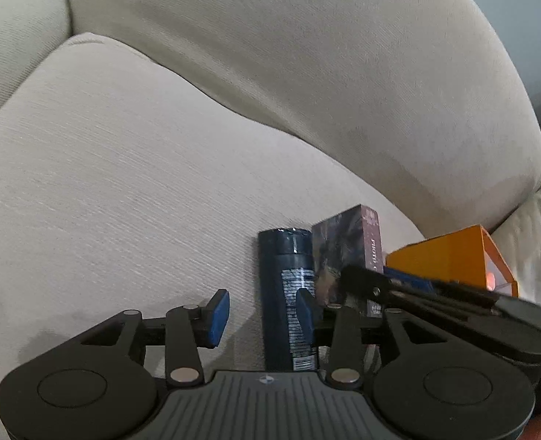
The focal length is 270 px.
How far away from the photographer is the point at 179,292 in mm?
177

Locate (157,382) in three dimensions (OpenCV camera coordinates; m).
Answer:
(-0.030, 0.043, 0.058)

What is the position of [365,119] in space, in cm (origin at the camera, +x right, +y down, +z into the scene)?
(10.8, -11.5, 28.4)

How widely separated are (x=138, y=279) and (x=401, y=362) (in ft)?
0.533

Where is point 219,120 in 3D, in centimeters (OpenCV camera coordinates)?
(-5.0, -9.8, 25.1)

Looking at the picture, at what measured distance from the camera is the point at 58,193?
0.152m

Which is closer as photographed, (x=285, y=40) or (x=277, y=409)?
(x=277, y=409)

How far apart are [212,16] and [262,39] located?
0.187 feet

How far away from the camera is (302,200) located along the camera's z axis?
268mm

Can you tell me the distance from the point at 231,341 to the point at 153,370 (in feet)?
0.200

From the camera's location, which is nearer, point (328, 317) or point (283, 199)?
point (328, 317)

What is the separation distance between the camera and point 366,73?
243mm

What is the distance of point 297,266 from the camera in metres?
0.191

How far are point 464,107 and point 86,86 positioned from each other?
0.412 m

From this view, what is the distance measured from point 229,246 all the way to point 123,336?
136 mm

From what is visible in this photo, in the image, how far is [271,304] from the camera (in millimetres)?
188

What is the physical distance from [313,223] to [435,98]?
20.8 cm

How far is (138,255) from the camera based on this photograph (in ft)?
0.561

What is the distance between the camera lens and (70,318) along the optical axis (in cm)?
13.2

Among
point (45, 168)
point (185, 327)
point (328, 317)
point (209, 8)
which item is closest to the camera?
point (185, 327)

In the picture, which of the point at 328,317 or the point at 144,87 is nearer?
the point at 328,317

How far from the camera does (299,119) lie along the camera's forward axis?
0.963 feet

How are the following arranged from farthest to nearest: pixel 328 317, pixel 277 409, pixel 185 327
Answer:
pixel 328 317, pixel 185 327, pixel 277 409
